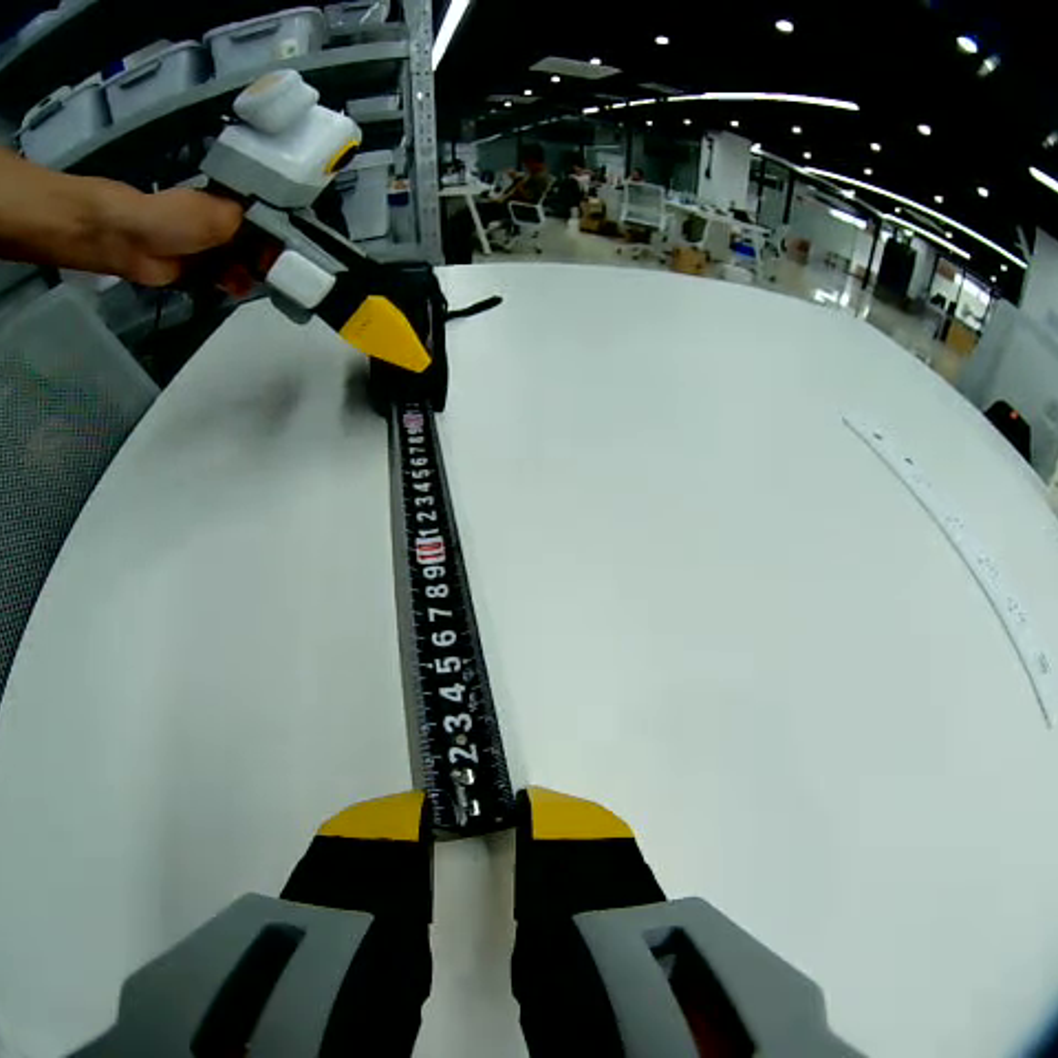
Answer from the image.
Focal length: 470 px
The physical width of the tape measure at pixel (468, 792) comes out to 2.4 cm.
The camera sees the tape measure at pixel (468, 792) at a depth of 11.0 cm.
